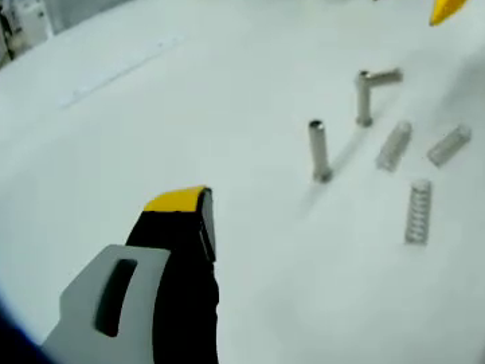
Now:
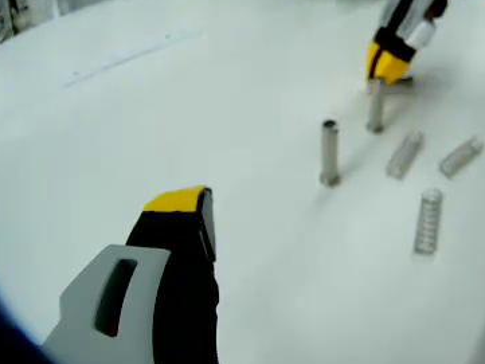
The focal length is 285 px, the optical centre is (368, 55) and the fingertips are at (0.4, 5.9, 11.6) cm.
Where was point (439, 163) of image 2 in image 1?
[428, 152]
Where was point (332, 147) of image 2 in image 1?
[320, 145]
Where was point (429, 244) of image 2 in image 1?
[419, 233]
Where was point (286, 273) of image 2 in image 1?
[284, 270]
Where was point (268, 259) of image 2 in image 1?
[265, 258]
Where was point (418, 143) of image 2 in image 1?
[407, 133]
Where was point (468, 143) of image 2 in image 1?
[456, 130]
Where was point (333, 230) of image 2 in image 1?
[327, 225]
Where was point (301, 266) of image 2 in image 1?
[297, 262]
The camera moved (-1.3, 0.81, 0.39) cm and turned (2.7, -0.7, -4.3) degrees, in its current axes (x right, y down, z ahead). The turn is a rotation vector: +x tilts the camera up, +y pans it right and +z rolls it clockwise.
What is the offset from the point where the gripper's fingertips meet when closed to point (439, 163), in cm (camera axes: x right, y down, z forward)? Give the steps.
Same point in image 1: (428, 152)
Lens distortion: too large to triangulate
Depth ≈ 23.9 cm
Right of the camera ≈ 6.5 cm
Down from the camera ≈ 9.7 cm
Offset = (right, down, depth) - fingertips = (6.5, 9.7, 23.9) - (0.4, 5.9, 11.6) = (6.1, 3.8, 12.3) cm
Between the fingers? no
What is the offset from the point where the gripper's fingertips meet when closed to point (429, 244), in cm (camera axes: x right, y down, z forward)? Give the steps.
Same point in image 1: (419, 233)
Lens distortion: too large to triangulate
Depth ≈ 16.4 cm
Right of the camera ≈ 4.2 cm
Down from the camera ≈ 13.2 cm
Offset = (right, down, depth) - fingertips = (4.2, 13.2, 16.4) - (0.4, 5.9, 11.6) = (3.8, 7.3, 4.8) cm
Between the fingers? no
